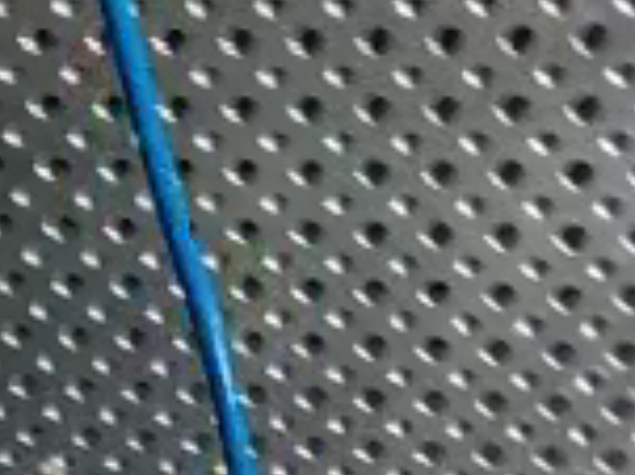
Input: Given 800 millimeters, is point <611, 81> nearer the camera than that? (Y/N)
Output: Y
Input: Give an estimate of the distance between point <611, 81> and point <435, 254>. Give it in mm.
Output: 72 millimeters
Input: What's the camera's distance to point <611, 384> (mm)?
Output: 405 millimeters
